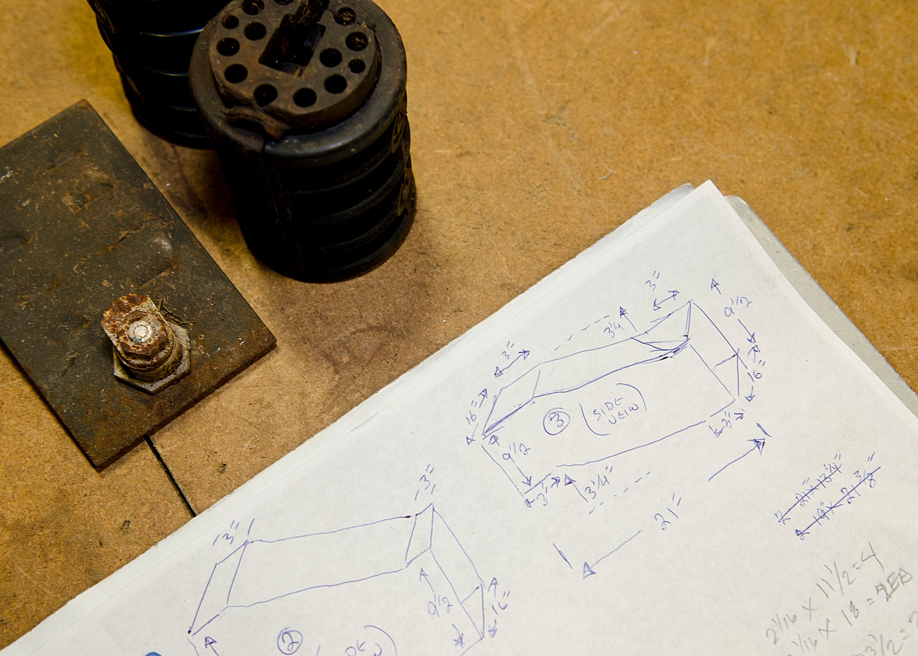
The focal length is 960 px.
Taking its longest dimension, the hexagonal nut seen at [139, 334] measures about 2.7 cm.
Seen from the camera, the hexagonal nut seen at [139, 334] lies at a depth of 29.8 cm.
